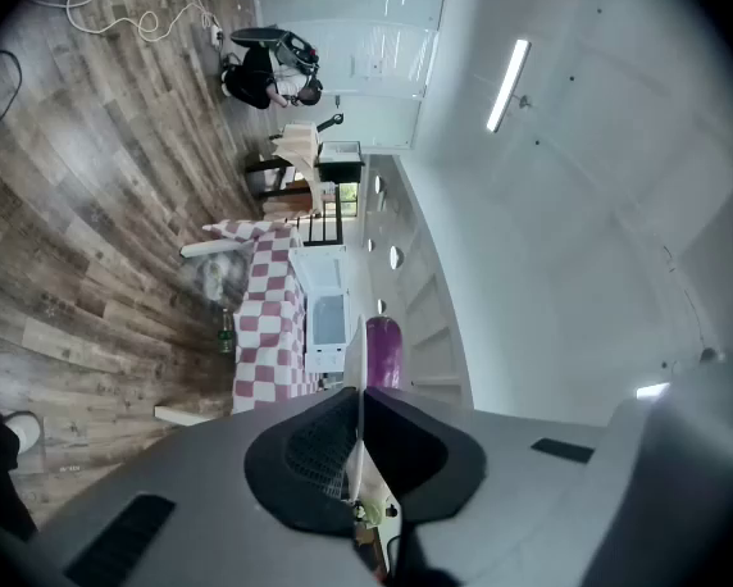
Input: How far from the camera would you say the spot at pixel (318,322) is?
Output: 3.4 ft
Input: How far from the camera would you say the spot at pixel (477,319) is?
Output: 6.6 ft
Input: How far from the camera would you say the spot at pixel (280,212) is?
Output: 7.2 ft
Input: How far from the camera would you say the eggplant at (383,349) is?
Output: 0.5 ft
